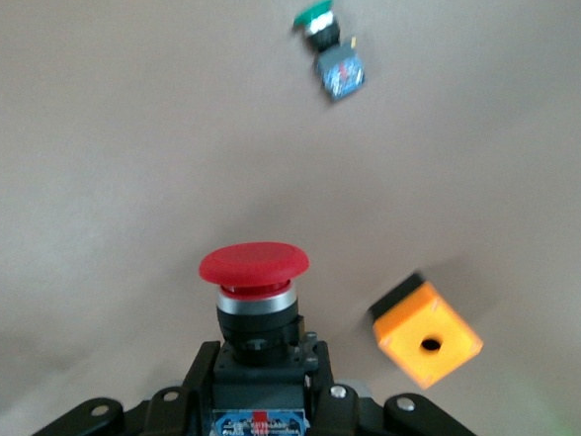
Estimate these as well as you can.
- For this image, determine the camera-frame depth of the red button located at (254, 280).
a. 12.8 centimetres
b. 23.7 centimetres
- a
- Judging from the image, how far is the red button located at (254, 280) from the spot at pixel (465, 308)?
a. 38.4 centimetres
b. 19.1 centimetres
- a
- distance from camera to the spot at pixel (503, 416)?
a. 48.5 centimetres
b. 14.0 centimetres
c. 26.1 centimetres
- a
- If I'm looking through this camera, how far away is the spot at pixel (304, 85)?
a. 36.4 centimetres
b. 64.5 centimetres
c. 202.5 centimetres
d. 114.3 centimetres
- a
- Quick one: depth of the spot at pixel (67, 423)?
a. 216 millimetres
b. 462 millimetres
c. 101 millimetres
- c
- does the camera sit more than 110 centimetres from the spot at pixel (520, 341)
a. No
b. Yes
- a
